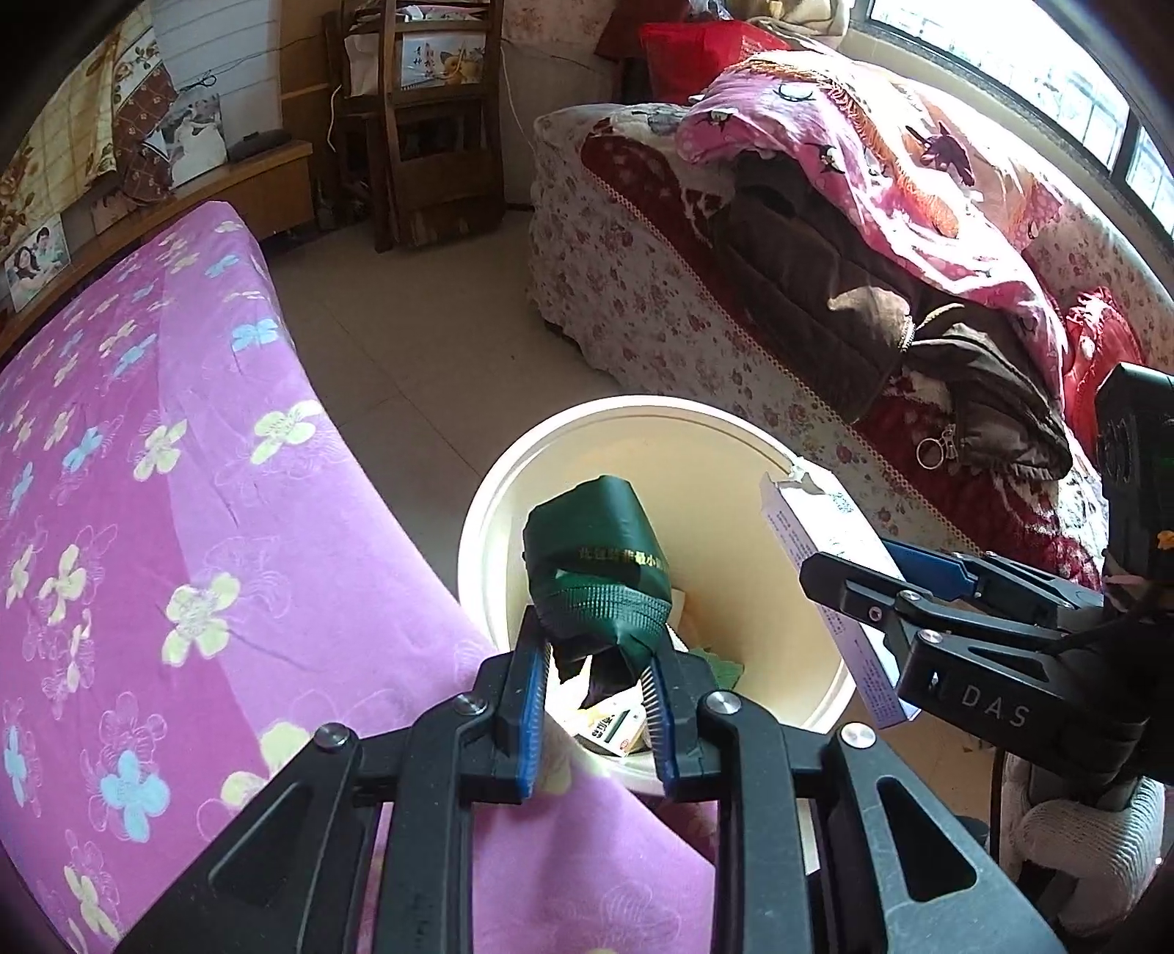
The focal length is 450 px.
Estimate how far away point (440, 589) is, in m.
0.145
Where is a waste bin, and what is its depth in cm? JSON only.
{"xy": [507, 505], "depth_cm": 28.0}
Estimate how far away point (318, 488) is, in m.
0.154
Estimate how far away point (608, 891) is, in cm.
9.4
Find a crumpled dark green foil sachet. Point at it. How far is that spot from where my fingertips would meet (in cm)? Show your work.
Where the fingertips would meet: at (585, 622), depth: about 13.1 cm
Crumpled dark green foil sachet: at (599, 565), depth: about 10.1 cm
Ahead = object depth - fingertip depth = 10.1 - 13.1 = -3.0 cm
Right of the fingertips: about 0.3 cm
Down from the fingertips: about -2.1 cm
Total distance = sqrt(ahead^2 + right^2 + down^2) = sqrt((-3.0)^2 + 0.3^2 + (-2.1)^2) = 3.7 cm
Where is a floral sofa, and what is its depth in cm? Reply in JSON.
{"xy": [660, 293], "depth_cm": 59.8}
